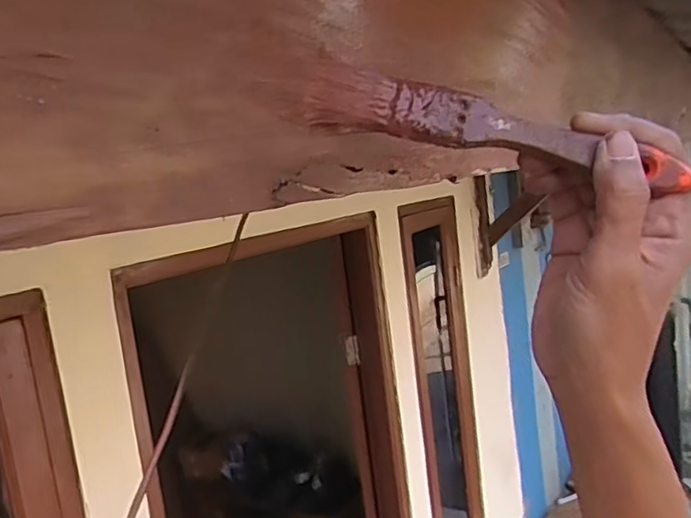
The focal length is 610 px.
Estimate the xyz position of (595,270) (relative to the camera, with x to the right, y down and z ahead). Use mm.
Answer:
(102, 5, 246)

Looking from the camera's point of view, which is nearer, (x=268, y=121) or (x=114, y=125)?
(x=114, y=125)

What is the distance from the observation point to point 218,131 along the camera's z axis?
8.27 inches

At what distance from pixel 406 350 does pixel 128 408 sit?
1.098 metres

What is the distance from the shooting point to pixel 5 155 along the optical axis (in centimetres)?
15.5

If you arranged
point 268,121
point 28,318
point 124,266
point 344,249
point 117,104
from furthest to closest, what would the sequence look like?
1. point 344,249
2. point 124,266
3. point 28,318
4. point 268,121
5. point 117,104

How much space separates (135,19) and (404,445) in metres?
2.063

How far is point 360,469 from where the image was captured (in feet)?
7.108

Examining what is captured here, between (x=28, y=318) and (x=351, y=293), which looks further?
(x=351, y=293)

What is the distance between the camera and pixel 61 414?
3.563 ft

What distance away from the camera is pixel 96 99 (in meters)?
0.171

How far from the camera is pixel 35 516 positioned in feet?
3.451

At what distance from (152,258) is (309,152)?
1.021 meters

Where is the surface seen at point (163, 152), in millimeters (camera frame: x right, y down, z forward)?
(-57, -34, 193)

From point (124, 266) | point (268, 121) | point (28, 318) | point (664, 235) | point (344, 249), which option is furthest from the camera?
point (344, 249)

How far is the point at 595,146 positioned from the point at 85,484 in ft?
3.694

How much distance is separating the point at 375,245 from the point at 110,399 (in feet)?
3.285

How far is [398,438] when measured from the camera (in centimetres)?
207.9

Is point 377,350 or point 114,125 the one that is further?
point 377,350

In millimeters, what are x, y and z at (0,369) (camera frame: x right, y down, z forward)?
(-563, 180, 1015)

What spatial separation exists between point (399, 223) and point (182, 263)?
961 mm

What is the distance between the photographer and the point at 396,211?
201.8 centimetres

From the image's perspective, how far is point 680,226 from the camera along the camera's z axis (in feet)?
0.844
